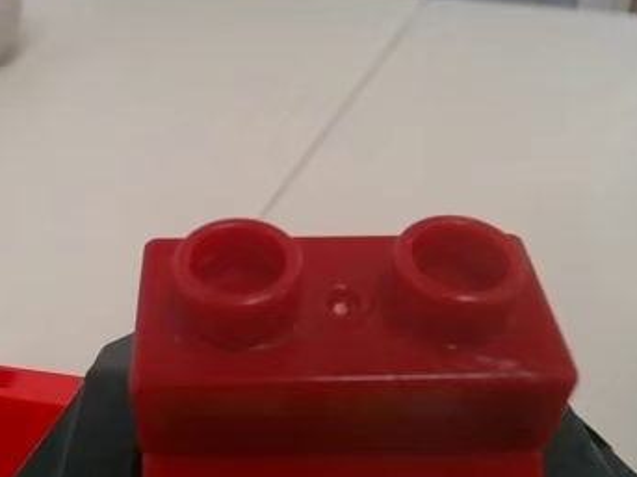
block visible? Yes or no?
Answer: yes
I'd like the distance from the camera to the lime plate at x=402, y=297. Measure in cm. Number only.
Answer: lime plate not found
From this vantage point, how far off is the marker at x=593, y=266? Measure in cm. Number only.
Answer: marker not found
